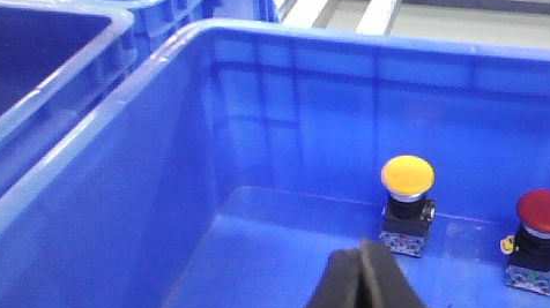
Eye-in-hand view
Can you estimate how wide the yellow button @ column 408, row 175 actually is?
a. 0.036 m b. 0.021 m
a.
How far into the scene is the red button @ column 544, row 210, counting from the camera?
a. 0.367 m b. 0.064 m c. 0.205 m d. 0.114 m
a.
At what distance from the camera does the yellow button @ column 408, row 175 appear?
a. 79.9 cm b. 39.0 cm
b.
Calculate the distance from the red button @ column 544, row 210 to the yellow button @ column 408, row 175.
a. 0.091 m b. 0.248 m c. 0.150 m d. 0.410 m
a.
